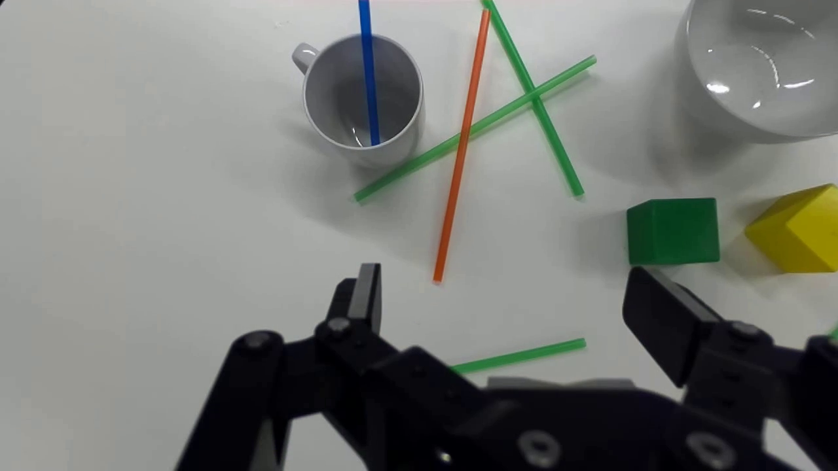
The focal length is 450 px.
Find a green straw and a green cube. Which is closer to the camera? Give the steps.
Green straw: at (504, 112), depth ≈ 41.5 cm
Green cube: at (674, 231), depth ≈ 34.5 cm
Comparison: 34.5 < 41.5
Closer to the camera: green cube
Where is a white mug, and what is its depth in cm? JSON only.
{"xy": [393, 154], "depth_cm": 36.6}
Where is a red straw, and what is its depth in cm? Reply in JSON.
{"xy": [457, 170], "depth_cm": 41.7}
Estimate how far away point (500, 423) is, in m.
0.07
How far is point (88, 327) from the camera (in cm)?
44.7
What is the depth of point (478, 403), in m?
0.08
